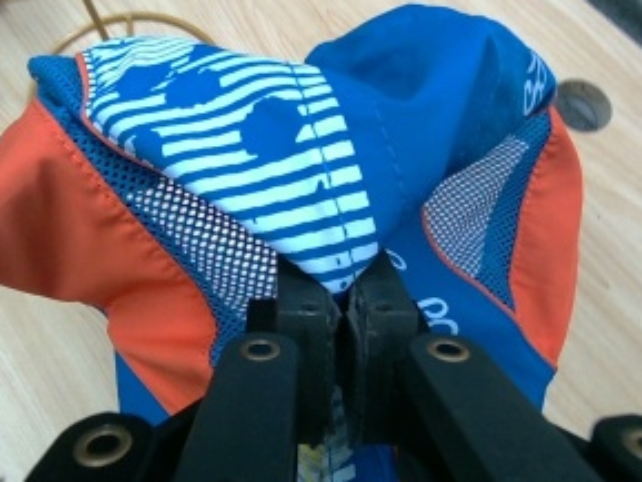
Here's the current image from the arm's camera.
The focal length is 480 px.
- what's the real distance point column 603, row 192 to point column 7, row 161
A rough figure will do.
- 392 mm
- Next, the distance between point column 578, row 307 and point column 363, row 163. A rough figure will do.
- 305 mm
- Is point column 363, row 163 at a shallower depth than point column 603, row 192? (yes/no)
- Yes
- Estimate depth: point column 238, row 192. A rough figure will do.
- 93 mm
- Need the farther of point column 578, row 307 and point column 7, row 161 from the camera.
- Point column 578, row 307
